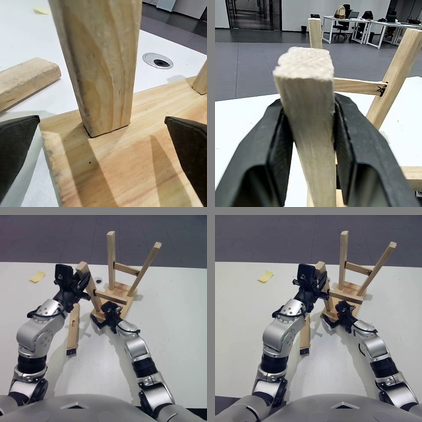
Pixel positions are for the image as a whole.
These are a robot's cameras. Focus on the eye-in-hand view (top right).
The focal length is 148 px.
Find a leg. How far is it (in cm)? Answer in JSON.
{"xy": [304, 76], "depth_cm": 6.3}
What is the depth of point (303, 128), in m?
0.076
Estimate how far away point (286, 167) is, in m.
0.071
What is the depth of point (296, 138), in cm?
8.0
